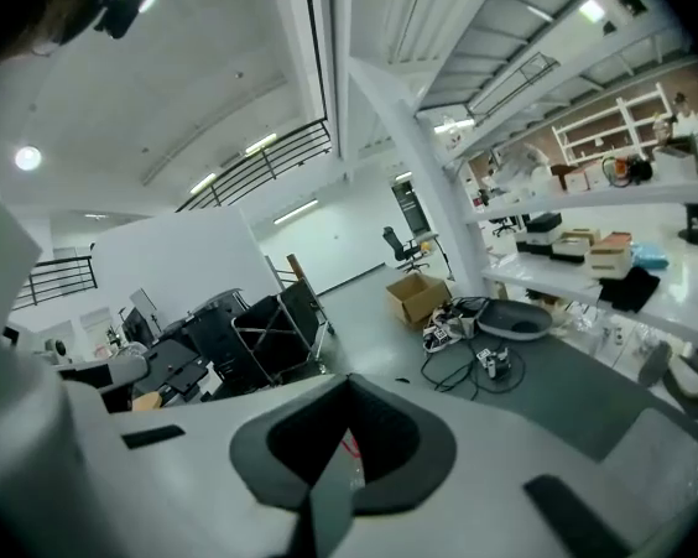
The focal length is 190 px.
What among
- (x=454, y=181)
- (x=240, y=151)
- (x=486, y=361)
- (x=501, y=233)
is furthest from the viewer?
(x=240, y=151)

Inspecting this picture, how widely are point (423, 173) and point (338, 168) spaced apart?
2.998m

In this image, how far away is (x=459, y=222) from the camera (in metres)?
1.203

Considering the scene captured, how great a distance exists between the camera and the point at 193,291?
209.8 centimetres

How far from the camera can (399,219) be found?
16.261 ft

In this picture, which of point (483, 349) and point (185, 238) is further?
point (185, 238)

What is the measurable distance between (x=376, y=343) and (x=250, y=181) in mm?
4220

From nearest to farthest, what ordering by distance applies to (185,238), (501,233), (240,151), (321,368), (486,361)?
1. (486,361)
2. (321,368)
3. (185,238)
4. (501,233)
5. (240,151)

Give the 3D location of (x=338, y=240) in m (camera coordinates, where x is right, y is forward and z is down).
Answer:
(-0.286, 5.041, -1.051)

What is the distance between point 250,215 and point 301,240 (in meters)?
1.530

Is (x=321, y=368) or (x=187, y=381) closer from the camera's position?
(x=187, y=381)

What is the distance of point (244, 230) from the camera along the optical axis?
7.146 feet

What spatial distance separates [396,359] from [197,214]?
2.918m

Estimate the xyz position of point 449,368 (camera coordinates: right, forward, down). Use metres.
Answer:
(0.598, 0.961, 0.525)

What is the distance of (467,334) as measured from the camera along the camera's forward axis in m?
1.028

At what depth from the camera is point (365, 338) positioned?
1830mm

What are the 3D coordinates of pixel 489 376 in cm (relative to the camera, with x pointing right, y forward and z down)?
(72.2, 75.6, 49.7)

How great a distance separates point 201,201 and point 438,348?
531.3 centimetres

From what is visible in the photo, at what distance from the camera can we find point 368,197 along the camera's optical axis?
15.906 feet

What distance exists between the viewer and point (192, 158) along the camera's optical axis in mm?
4615

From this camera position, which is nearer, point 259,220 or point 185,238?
point 185,238

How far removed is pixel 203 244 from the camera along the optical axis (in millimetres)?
2084

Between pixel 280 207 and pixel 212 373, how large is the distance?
156.28 inches
